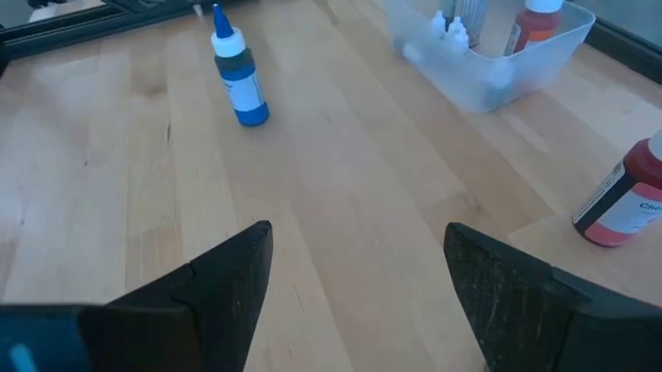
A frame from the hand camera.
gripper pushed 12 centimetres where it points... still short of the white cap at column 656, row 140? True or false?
False.
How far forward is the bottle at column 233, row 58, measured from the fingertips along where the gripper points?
224 millimetres.
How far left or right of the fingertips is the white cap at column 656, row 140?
Right by 168 millimetres.
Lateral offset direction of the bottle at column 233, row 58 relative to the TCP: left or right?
Left.
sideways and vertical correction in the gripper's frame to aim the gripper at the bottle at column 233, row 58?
Left by 99 millimetres, then up by 58 millimetres.
